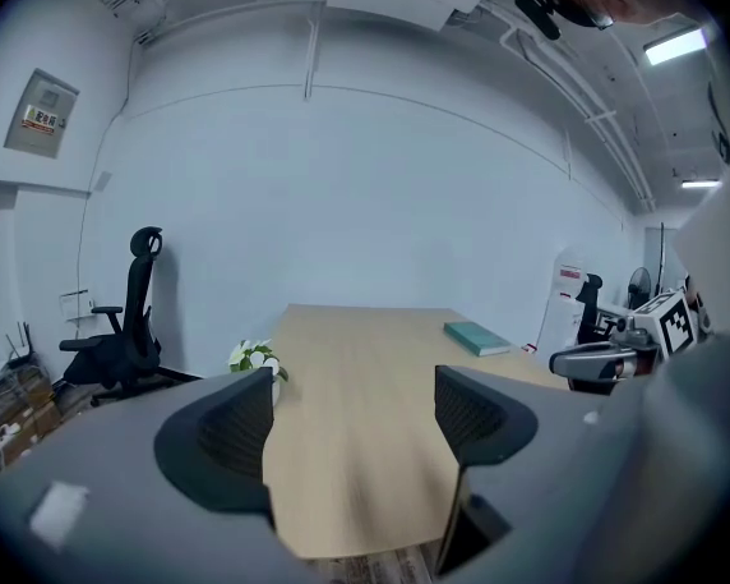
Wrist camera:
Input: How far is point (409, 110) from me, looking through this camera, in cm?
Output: 92.8
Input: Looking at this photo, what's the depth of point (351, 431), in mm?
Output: 321
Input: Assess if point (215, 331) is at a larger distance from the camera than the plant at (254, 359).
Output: Yes.
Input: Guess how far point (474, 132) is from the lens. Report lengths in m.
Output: 1.031
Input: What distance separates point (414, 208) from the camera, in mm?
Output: 1073
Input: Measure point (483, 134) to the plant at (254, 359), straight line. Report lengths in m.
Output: 1.807
